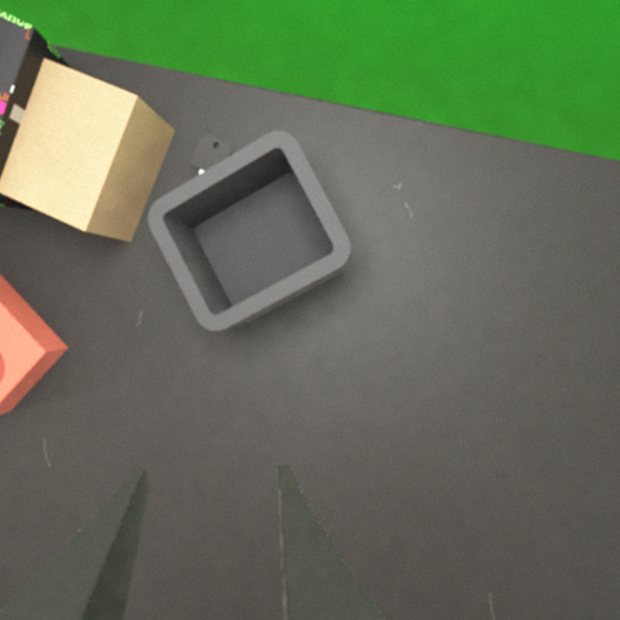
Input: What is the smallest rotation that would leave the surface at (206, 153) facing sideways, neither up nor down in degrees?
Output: 89°
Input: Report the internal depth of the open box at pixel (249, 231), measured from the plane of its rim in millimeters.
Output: 48 mm
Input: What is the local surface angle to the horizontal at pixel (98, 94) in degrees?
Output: 0°
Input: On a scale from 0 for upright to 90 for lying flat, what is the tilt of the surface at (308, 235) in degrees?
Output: 90°
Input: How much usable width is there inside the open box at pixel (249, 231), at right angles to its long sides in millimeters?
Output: 57 mm
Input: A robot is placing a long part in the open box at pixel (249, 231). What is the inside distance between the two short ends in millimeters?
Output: 68 mm
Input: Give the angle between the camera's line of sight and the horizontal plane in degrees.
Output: 85°
